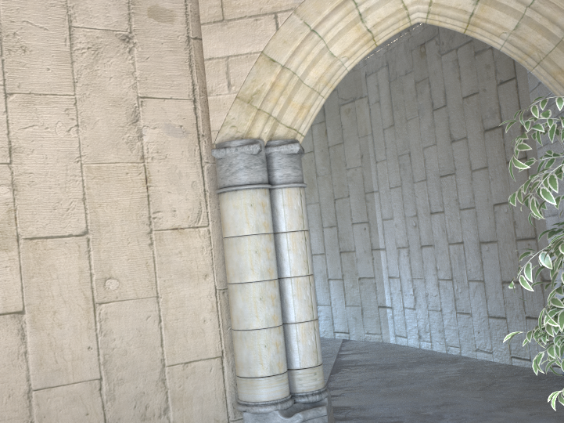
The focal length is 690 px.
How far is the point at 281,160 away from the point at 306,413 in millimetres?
1263

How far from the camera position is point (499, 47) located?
11.8 feet

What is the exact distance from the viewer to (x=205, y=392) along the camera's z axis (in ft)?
11.5

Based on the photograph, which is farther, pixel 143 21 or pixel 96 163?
pixel 143 21

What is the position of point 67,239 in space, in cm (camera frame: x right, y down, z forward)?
(-100, 13, 319)

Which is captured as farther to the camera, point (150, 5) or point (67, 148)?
point (150, 5)

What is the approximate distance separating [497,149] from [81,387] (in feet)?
14.3

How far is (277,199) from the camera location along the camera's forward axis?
3567 millimetres

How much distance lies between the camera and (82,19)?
3.34 meters

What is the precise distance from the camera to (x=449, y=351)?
712 cm

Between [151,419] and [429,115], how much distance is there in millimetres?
4785

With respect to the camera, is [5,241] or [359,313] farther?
[359,313]

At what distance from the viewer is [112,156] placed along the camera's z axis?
3358 millimetres

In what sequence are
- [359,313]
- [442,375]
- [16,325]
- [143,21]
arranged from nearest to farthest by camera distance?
[16,325] → [143,21] → [442,375] → [359,313]

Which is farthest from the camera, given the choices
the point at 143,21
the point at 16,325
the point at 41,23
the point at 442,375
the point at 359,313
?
the point at 359,313

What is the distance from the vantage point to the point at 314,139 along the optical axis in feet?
30.1

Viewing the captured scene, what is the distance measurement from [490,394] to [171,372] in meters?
2.78

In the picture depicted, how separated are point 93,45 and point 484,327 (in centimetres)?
465

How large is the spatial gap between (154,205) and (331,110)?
18.7ft

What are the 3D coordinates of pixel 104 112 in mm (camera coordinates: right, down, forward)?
(-873, -487, 3359)

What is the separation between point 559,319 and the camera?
84.1 inches

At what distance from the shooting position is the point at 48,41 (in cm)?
324

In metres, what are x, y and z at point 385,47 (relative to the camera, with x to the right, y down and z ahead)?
(1.15, -1.83, 7.83)
